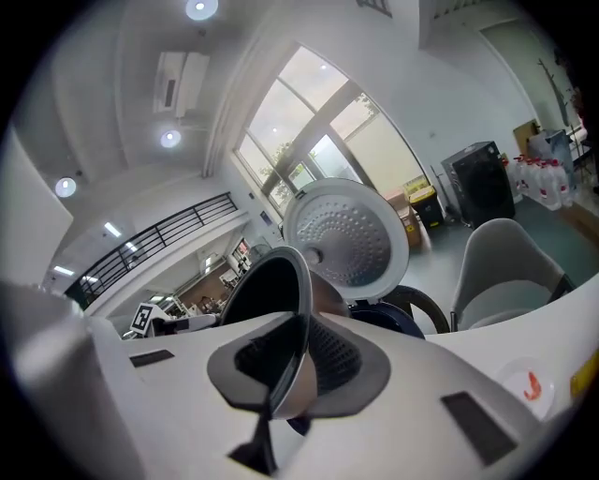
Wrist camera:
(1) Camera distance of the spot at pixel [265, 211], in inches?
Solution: Close to 169.1 in.
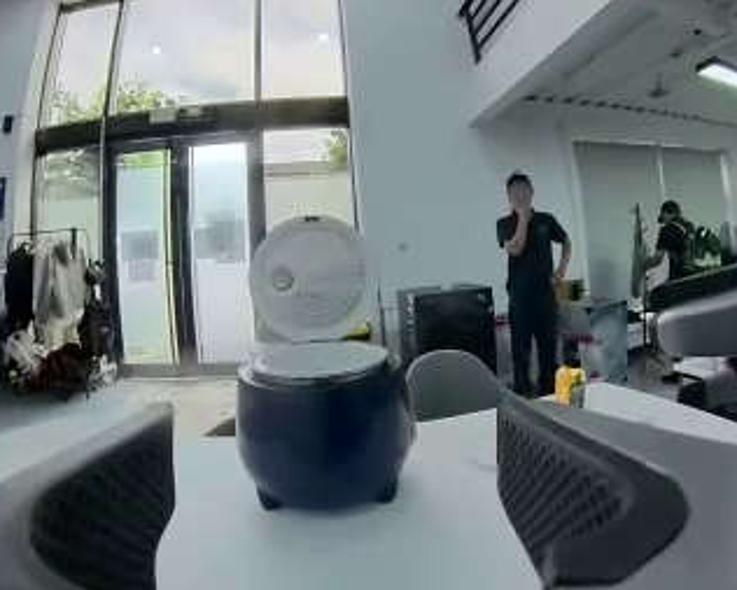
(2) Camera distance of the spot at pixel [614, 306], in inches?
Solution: Close to 131.9 in.
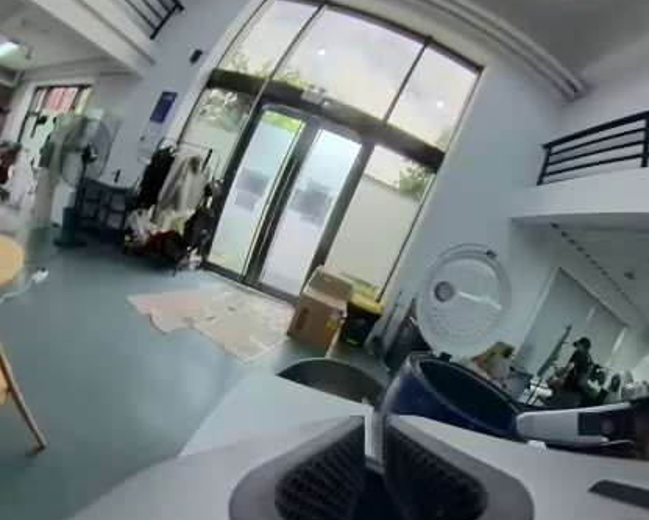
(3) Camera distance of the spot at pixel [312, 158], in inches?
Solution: Close to 129.7 in.
